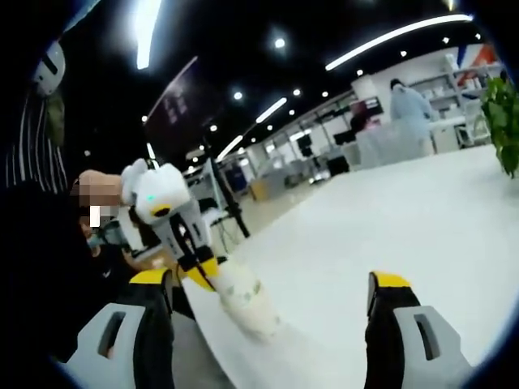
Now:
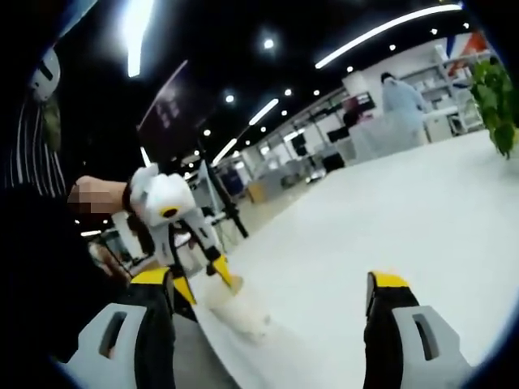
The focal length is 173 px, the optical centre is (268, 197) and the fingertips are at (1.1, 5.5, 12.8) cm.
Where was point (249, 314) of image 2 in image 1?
[258, 313]
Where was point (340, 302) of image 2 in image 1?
[341, 306]
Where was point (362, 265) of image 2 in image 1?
[364, 268]
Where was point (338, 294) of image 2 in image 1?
[340, 298]
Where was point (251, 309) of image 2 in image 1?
[261, 308]
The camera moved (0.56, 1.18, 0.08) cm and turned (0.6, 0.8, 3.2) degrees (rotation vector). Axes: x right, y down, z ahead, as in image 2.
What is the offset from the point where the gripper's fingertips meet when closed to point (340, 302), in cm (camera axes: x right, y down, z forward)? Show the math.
In image 1: (341, 306)
Lens distortion: too large to triangulate
Depth ~ 22.3 cm
Right of the camera ~ 11.6 cm
Down from the camera ~ 17.0 cm
Offset = (right, down, depth) - fingertips = (11.6, 17.0, 22.3) - (1.1, 5.5, 12.8) = (10.5, 11.5, 9.5) cm
Between the fingers? no
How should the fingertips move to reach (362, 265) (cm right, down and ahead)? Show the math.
In image 1: (364, 268)
Lens distortion: too large to triangulate
Depth ~ 27.6 cm
Right of the camera ~ 17.9 cm
Down from the camera ~ 13.0 cm
Offset = (right, down, depth) - fingertips = (17.9, 13.0, 27.6) - (1.1, 5.5, 12.8) = (16.8, 7.5, 14.8) cm
Between the fingers? no
